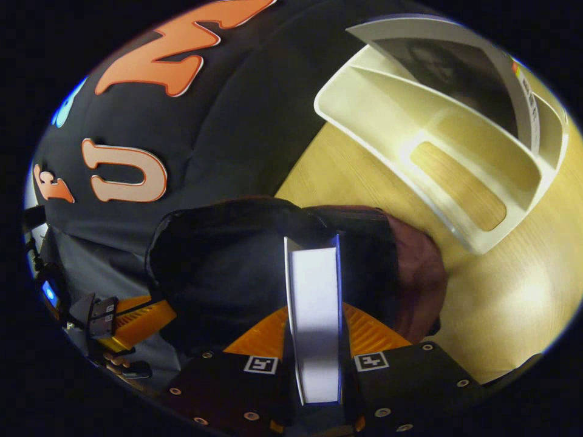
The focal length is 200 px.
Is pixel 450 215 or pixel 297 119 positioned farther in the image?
pixel 297 119

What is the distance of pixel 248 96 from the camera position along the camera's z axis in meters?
0.35

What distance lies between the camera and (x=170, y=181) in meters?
0.48

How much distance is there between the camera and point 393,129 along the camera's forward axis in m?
0.24

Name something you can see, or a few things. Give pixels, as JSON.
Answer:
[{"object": "schoolbag", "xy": [259, 261]}]

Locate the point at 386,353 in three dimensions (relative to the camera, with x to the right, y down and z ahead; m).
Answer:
(0.040, 0.068, 0.058)

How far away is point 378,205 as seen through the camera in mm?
319

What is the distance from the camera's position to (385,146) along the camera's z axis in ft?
0.83

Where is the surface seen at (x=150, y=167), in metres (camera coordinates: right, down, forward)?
(-0.385, -0.159, 0.408)

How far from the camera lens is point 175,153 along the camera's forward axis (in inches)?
16.18

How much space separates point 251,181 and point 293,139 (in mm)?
201

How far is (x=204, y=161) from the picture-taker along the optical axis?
47.3 centimetres

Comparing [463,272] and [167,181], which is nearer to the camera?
[463,272]

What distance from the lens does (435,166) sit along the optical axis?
224 mm

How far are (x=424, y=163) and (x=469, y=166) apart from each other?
77 millimetres

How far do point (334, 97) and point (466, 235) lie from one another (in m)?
0.26

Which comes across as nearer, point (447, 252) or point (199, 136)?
point (447, 252)

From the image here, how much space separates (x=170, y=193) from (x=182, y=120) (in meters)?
0.27
